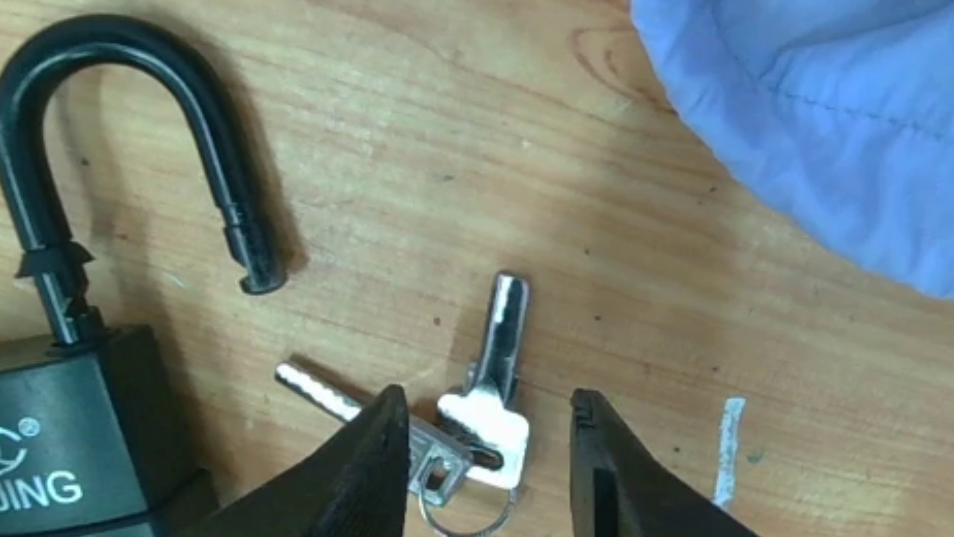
(1) Suppose the small key at pixel [442, 459] gets carried past the black padlock at pixel [36, 424] to its far side. Would it go right or left across the image?
Solution: Left.
(2) Which way, left or right, should you tell someone standing in front of the camera and facing it to turn so the black padlock at pixel [36, 424] is straight ahead?
Solution: Right.
